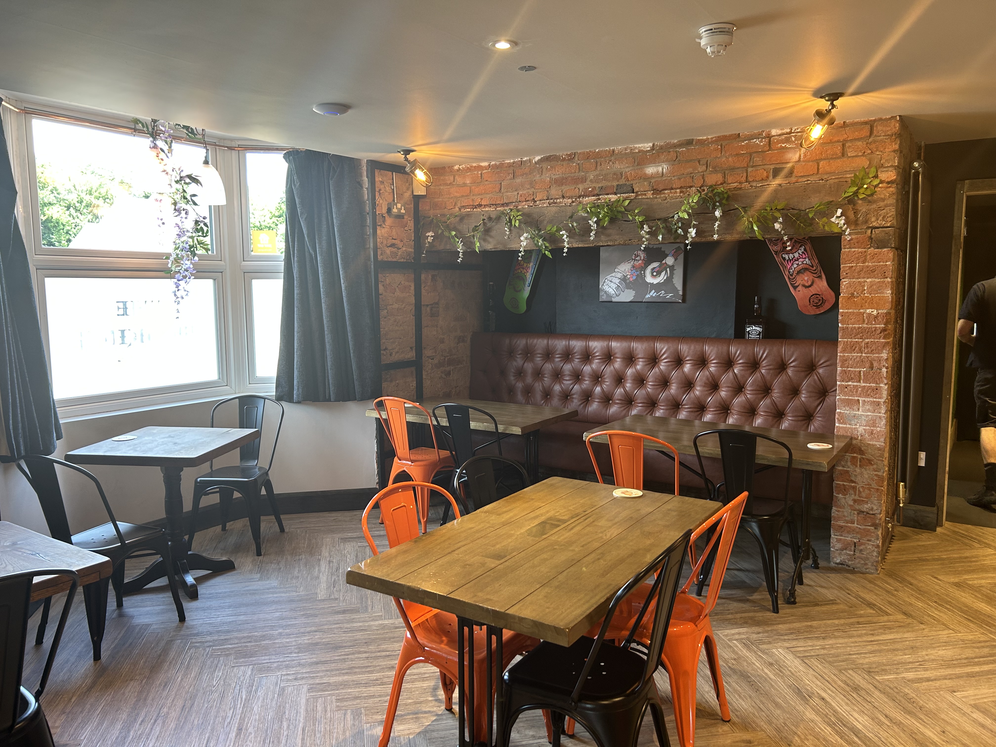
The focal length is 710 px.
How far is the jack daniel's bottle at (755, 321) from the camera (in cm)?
489.8
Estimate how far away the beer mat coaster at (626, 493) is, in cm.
294.5
